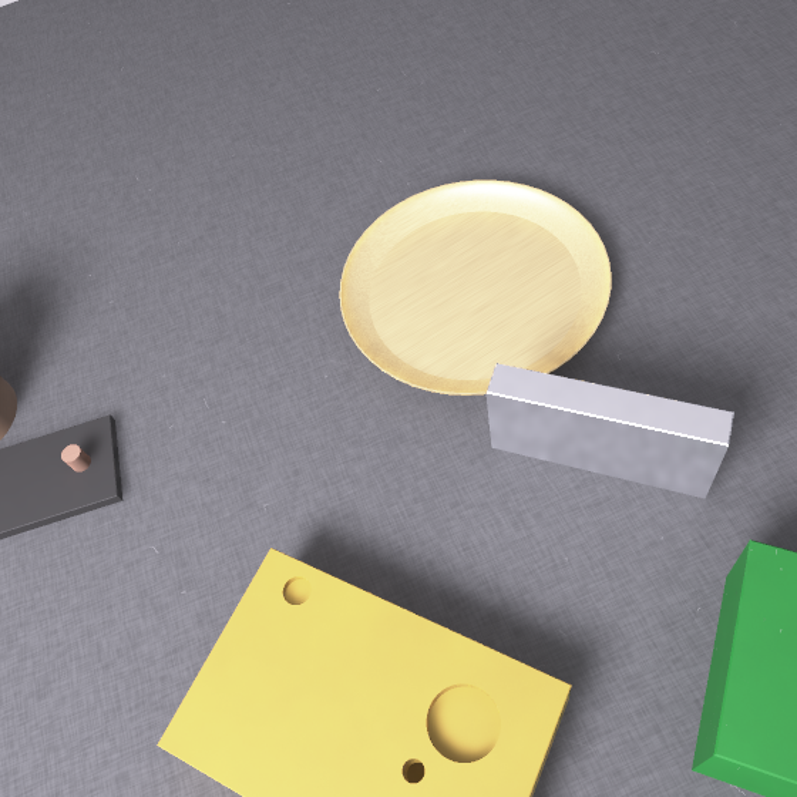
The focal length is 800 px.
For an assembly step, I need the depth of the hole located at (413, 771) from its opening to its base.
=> Approx. 1.7 cm.
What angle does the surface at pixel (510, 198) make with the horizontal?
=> Approx. 32°.
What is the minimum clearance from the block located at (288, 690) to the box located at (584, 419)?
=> Approx. 12.3 cm.
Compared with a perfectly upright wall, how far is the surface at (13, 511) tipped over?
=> Approx. 90°.
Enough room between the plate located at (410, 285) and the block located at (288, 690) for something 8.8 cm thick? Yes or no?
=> Yes.
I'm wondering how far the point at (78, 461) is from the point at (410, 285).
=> Approx. 26.0 cm.
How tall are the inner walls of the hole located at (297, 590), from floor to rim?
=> Approx. 0.5 cm.
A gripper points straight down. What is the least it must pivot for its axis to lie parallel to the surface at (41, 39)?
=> Approx. 90°.
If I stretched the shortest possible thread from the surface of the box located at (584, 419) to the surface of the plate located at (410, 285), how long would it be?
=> Approx. 1.3 cm.
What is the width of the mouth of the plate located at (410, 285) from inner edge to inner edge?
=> Approx. 18.9 cm.
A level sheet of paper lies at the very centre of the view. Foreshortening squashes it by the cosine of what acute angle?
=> Approx. 32°.
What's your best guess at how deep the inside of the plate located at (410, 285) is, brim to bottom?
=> Approx. 1.4 cm.
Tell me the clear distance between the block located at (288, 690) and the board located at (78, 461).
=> Approx. 12.8 cm.
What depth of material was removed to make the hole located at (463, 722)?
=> Approx. 0.8 cm.
